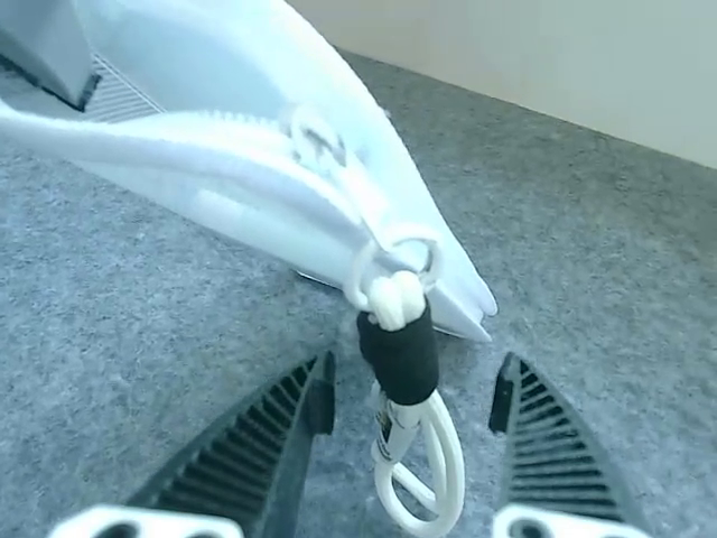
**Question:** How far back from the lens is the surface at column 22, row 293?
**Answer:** 0.296 metres

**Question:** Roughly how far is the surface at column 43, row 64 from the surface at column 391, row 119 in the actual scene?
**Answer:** 0.354 metres

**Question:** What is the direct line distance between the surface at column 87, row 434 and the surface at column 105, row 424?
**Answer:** 0.008 metres

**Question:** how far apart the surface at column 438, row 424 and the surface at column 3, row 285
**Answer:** 0.288 metres

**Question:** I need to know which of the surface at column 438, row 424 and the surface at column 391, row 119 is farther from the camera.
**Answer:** the surface at column 391, row 119

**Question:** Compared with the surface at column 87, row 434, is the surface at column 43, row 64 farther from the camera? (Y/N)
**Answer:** N

